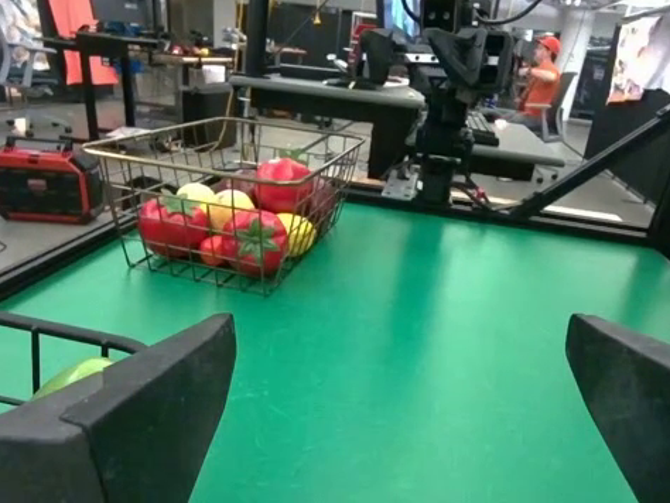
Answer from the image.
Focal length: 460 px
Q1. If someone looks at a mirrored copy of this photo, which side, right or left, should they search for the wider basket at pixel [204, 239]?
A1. right

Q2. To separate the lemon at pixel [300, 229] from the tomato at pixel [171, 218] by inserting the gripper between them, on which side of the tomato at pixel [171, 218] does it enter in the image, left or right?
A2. right

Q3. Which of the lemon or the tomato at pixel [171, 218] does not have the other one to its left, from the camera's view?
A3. the tomato

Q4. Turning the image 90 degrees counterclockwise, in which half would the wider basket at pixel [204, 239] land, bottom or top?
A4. bottom

